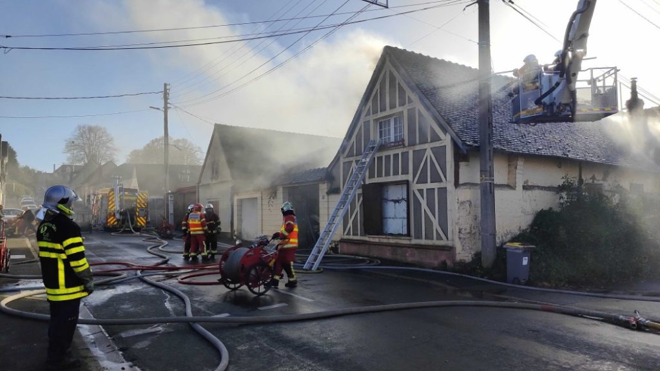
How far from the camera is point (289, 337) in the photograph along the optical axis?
5.36m

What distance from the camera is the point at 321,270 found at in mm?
11062

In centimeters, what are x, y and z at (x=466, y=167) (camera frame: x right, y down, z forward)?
(369, -50, 1151)

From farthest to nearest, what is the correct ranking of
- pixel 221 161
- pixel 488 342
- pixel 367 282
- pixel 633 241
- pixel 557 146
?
pixel 221 161
pixel 557 146
pixel 633 241
pixel 367 282
pixel 488 342

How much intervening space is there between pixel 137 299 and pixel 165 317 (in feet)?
8.19

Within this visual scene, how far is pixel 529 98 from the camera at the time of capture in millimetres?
9828

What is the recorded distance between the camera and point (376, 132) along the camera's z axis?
14.2 m

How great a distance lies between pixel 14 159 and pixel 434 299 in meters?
83.1

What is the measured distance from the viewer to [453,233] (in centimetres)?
1118

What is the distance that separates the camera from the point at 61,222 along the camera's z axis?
4438 mm

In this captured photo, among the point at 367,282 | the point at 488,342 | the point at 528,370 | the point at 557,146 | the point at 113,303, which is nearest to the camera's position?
the point at 528,370

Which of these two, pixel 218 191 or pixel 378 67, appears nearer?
pixel 378 67

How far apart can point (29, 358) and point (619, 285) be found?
11186mm

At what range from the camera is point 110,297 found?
7730mm

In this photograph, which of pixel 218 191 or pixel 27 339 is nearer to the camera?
pixel 27 339

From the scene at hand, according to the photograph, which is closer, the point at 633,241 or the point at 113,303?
the point at 113,303

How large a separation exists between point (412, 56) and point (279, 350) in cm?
1246

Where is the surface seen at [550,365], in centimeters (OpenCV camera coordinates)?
(229, 187, 442)

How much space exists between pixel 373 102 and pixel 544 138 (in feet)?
18.5

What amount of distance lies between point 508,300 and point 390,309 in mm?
2781

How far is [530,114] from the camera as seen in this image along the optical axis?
9719 mm

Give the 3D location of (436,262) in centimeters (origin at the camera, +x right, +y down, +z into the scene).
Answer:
(289, 210, 1161)

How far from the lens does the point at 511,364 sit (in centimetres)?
445
